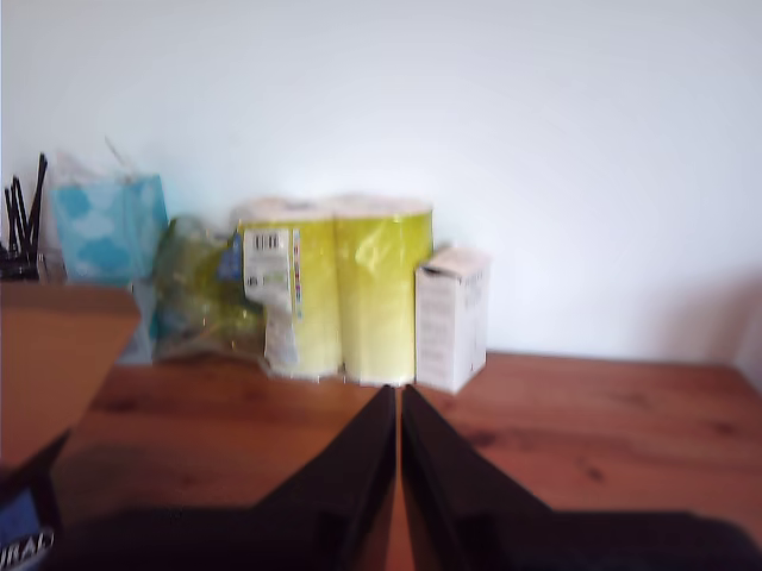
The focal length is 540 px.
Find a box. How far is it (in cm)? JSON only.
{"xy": [454, 280], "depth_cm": 60.5}
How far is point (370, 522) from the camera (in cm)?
8.9
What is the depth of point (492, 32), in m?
0.63
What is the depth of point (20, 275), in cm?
78.9
